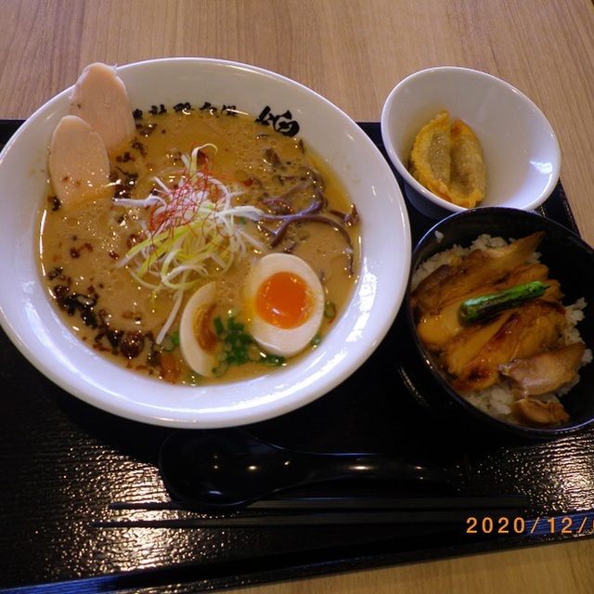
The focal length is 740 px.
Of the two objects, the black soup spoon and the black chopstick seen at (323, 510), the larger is the black chopstick.
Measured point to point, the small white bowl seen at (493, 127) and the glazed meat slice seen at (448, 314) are 15.6 cm apart.
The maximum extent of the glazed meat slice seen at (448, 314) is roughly 7.5 cm.
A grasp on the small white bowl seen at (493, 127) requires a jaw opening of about 9.4 cm.
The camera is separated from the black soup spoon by 36.0 cm.
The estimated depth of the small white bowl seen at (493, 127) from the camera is 48.1 cm.
